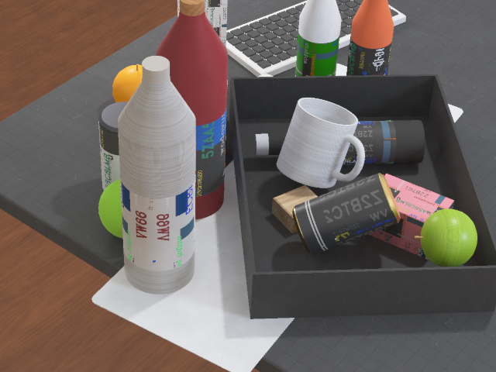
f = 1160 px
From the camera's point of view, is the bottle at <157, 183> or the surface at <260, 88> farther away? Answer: I think the surface at <260, 88>.
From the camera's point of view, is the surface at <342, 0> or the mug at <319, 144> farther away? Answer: I think the surface at <342, 0>.
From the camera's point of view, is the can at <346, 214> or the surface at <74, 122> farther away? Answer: I think the surface at <74, 122>.
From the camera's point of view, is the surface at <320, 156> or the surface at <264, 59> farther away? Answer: I think the surface at <264, 59>.
